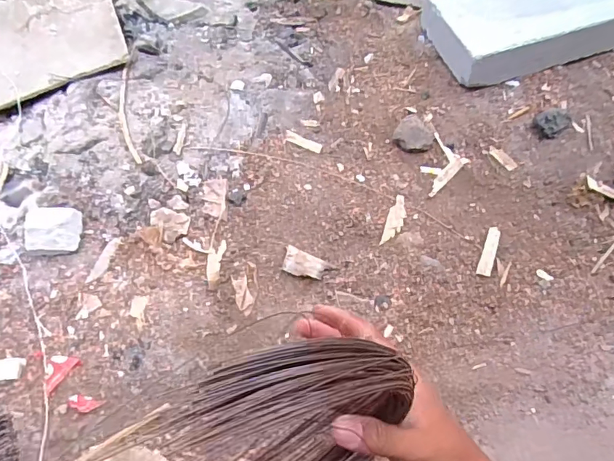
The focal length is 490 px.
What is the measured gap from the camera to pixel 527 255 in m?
0.70

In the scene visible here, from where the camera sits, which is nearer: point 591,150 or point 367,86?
point 591,150

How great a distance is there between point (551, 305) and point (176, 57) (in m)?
0.75

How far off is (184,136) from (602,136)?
0.67 metres

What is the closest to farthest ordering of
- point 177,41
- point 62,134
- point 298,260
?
point 298,260 → point 62,134 → point 177,41

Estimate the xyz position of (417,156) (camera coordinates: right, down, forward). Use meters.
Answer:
(0.175, -0.117, 0.769)

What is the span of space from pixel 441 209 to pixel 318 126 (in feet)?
0.80

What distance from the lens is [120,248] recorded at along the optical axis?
0.72m

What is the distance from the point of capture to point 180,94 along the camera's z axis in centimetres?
85.8

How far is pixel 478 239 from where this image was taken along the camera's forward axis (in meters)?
0.71

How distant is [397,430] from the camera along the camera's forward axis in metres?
0.33

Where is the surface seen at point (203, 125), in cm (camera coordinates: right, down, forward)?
(-17.0, -17.3, 82.2)

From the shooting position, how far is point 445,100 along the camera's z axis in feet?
2.67

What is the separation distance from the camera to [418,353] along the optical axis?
2.146 ft

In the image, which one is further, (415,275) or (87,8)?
(87,8)

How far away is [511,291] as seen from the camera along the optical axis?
68.0cm

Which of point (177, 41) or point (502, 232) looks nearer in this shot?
point (502, 232)

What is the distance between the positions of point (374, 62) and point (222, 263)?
0.45 m

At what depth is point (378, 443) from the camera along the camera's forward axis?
31.6 centimetres

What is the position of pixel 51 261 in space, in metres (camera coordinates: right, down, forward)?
(-0.370, 0.045, 0.736)

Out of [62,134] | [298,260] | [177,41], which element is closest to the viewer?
[298,260]

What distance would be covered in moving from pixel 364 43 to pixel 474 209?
1.231ft

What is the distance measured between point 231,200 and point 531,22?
1.821ft
